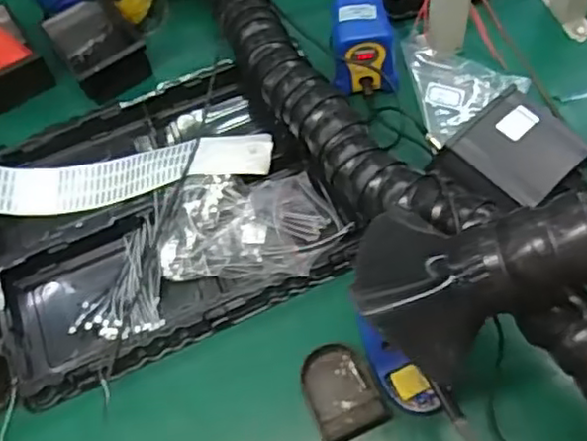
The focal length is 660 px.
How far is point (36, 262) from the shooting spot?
886mm

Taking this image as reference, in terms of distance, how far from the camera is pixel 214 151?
0.896m

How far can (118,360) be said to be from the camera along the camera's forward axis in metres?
0.793

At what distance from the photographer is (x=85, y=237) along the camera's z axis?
0.880 meters

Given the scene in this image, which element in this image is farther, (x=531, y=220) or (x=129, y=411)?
(x=129, y=411)

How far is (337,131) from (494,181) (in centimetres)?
19.9

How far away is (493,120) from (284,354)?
1.318 feet

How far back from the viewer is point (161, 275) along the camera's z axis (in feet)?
2.812

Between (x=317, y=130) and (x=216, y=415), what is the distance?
0.370m

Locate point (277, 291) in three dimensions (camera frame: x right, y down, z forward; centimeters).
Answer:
(-1.8, 8.7, 83.2)

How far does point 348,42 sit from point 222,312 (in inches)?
15.56

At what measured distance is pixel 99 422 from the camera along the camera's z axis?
80.5 cm

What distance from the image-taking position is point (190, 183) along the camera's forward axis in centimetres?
88.3

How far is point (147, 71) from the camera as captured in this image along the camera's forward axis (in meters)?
1.030

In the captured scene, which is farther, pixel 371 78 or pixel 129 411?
pixel 371 78

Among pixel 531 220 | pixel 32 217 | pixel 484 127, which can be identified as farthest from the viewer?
pixel 32 217

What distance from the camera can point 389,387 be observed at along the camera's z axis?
0.754 metres

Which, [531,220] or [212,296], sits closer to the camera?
[531,220]

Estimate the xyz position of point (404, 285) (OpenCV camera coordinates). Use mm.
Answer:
(87, 51, 516)

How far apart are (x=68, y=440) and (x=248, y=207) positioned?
332mm

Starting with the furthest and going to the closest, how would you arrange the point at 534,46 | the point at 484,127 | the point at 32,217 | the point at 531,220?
1. the point at 534,46
2. the point at 32,217
3. the point at 484,127
4. the point at 531,220

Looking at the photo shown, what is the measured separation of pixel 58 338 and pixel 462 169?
543 mm

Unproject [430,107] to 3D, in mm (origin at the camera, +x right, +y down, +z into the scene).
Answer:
(202, -167, 958)
